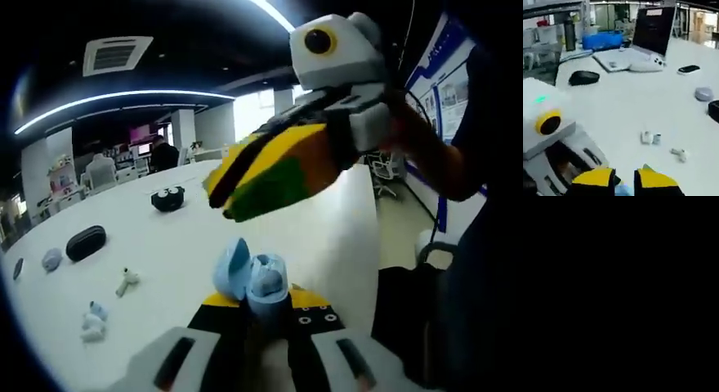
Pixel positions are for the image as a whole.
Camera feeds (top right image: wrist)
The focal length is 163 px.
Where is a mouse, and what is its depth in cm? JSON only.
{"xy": [584, 78], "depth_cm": 49.2}
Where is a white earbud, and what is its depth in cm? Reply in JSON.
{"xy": [678, 153], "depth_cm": 23.6}
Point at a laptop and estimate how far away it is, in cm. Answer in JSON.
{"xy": [649, 43], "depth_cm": 75.7}
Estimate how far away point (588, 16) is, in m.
1.894
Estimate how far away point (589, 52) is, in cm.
90.9
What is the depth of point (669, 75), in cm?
56.6
